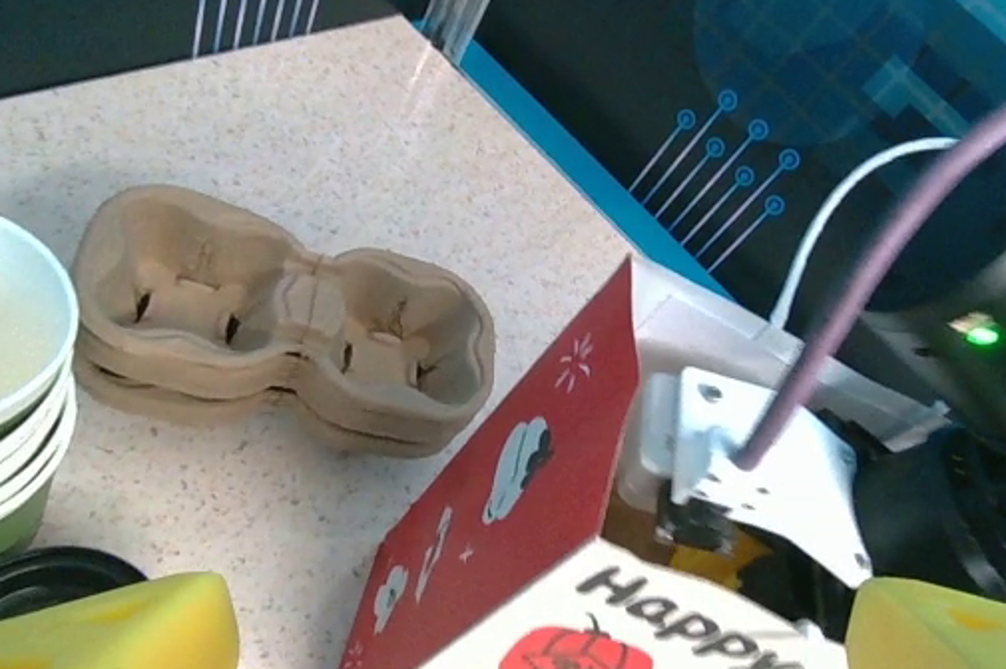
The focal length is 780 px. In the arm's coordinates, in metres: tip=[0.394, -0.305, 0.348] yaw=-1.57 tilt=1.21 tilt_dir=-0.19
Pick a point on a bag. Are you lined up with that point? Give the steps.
Bag: at (491, 554)
Spot straight below the gripper: below the image
Gap right in the image: about 0.049 m
Gap up in the image: about 0.070 m
Image right, in the arm's axes = (cos(yaw), sin(yaw)) = (cos(-1.57), sin(-1.57)) = (0.001, -1.000)
Image up, in the arm's axes = (-sin(yaw), cos(yaw)) = (1.000, 0.001)
Move = gap right * image right + gap up * image up = 0.049 * (0.001, -1.000) + 0.070 * (1.000, 0.001) = (0.070, -0.049) m
Target = tip + move = (0.394, -0.305) + (0.070, -0.049) = (0.464, -0.354) m
Length of the move = sqrt(0.070^2 + (-0.049)^2) = 0.085 m
Lined up (within 0.02 m)? 0.085 >= 0.02, so no
